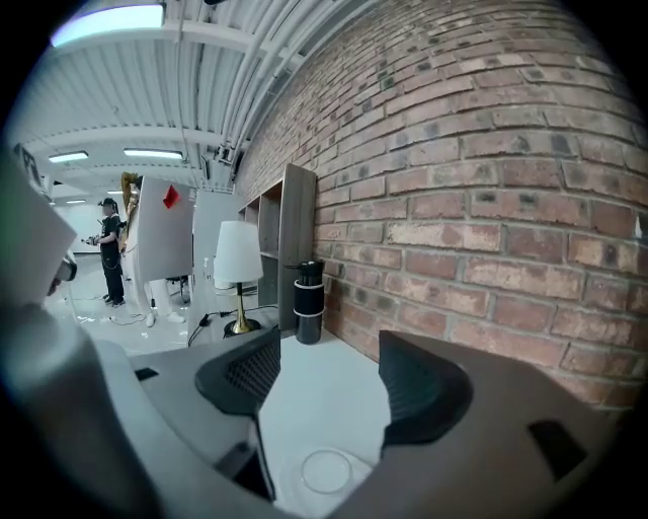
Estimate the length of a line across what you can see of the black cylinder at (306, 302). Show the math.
Physical size ≈ 7.8 cm
Opposite edges: (296, 302), (323, 302)
Apparent size = 323 - 296 = 27 px
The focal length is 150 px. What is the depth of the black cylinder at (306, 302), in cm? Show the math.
Depth = focal length * physical size / apparent size = 150 * 7.8 / 27 = 43.3 cm
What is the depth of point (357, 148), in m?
0.403
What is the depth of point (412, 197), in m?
0.295
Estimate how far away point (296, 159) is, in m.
0.706
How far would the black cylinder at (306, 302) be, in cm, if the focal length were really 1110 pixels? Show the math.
Depth = focal length * physical size / apparent size = 1110 * 7.8 / 27 = 320.7 cm
